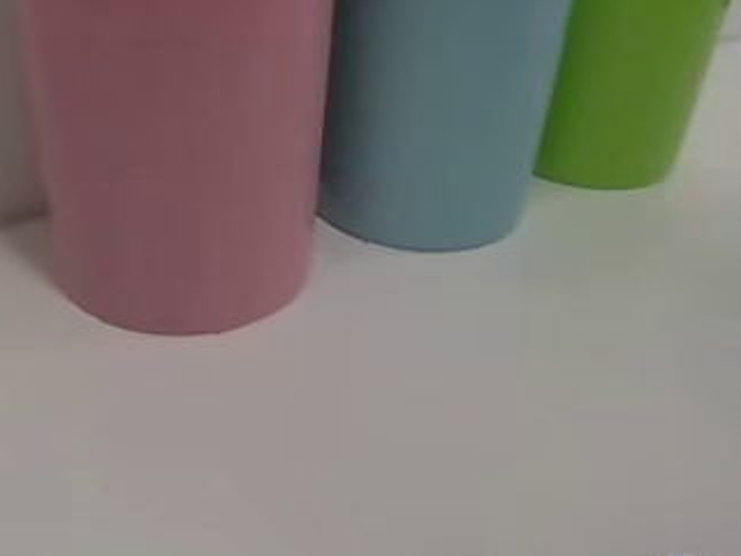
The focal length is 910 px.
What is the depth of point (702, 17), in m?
0.598
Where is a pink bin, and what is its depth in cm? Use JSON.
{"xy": [179, 35], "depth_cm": 38.8}
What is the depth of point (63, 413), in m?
0.435
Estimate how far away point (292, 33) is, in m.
0.414
